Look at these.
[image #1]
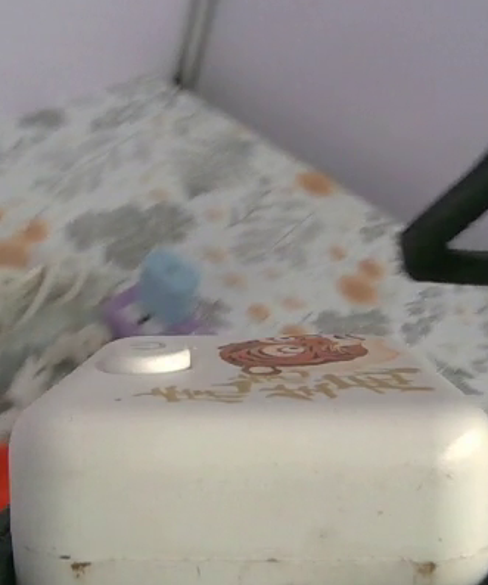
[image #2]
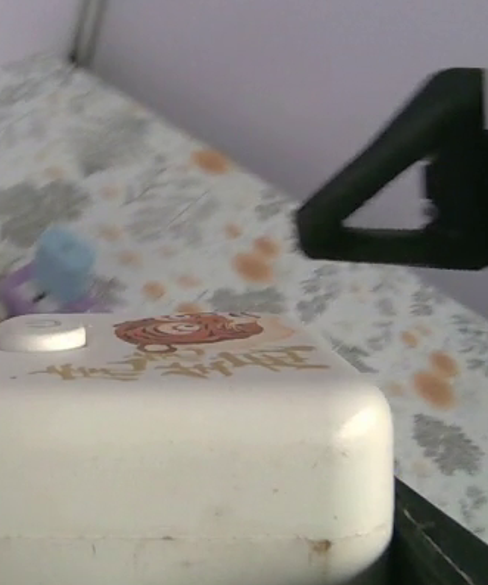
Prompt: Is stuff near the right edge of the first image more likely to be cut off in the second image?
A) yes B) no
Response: B)

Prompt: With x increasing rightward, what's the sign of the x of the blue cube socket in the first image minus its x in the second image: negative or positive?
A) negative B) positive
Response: B)

